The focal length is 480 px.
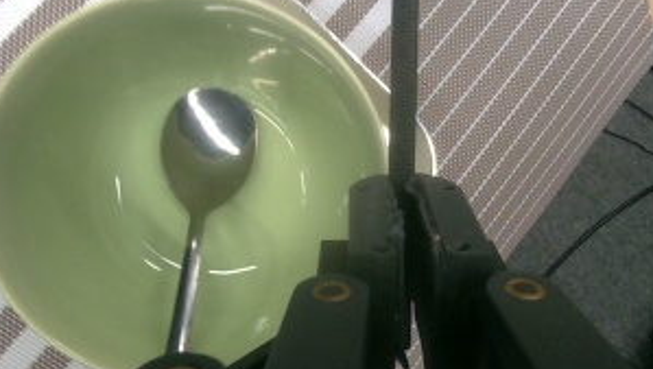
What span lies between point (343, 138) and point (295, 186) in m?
0.041

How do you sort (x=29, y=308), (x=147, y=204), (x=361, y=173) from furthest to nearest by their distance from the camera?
(x=147, y=204)
(x=361, y=173)
(x=29, y=308)

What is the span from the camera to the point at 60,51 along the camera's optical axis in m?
0.145

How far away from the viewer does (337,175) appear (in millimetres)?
188

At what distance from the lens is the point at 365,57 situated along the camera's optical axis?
0.223 m

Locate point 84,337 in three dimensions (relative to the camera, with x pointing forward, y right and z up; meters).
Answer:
(0.148, -0.073, -0.046)

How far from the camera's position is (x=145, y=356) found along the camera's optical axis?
6.03 inches

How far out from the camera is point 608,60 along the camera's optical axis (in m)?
0.258

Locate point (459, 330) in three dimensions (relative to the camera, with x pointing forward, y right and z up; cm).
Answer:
(7.6, 2.2, -2.4)

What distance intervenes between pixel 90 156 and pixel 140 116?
0.024m

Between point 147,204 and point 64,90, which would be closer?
point 64,90

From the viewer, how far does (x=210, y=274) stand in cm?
19.9

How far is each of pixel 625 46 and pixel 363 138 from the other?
0.661ft

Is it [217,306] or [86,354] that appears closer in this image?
[86,354]

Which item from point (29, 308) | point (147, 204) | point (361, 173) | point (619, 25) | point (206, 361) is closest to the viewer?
point (206, 361)

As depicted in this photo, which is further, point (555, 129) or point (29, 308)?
point (555, 129)

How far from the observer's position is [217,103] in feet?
0.624

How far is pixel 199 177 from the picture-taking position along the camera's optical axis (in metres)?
0.182

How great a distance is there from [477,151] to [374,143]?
0.320 feet

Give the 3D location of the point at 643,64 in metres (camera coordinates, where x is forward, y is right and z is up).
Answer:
(0.281, 0.197, 0.075)

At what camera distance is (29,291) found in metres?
0.144

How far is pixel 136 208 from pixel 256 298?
0.061 metres

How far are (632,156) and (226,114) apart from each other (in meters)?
1.087
